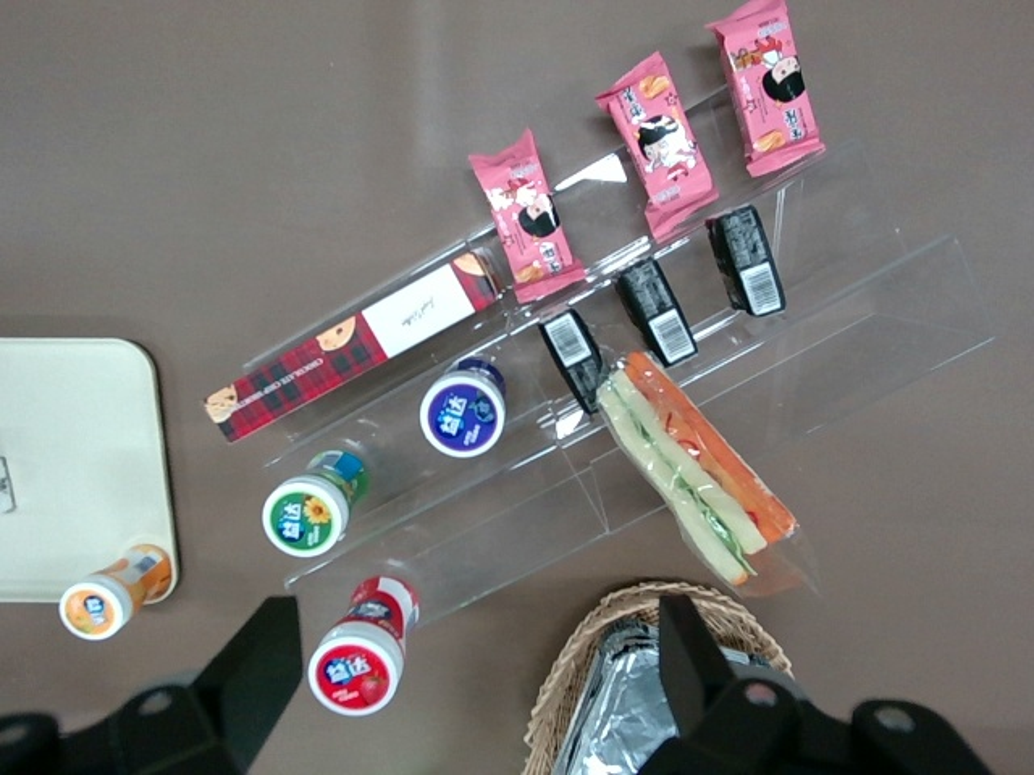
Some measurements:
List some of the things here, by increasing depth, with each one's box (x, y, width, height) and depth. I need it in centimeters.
1. wrapped sandwich: [598, 352, 205, 242], 34.3 cm
2. white plastic container: [309, 576, 109, 141], 37.1 cm
3. white plastic container: [420, 358, 86, 101], 40.6 cm
4. small black box: [708, 205, 77, 111], 40.7 cm
5. small black box: [617, 258, 81, 109], 41.4 cm
6. small black box: [540, 310, 67, 103], 42.0 cm
7. white plastic container: [262, 450, 106, 107], 42.4 cm
8. red plaid cookie box: [204, 252, 295, 190], 44.8 cm
9. pink snack packet: [708, 0, 116, 176], 45.5 cm
10. pink snack packet: [596, 53, 123, 188], 46.3 cm
11. pink snack packet: [469, 129, 117, 175], 48.3 cm
12. white plastic container: [58, 544, 116, 97], 53.4 cm
13. clear acrylic display stand: [268, 90, 722, 553], 55.2 cm
14. wicker basket: [523, 581, 269, 194], 56.6 cm
15. silver foil packet: [553, 620, 218, 155], 57.4 cm

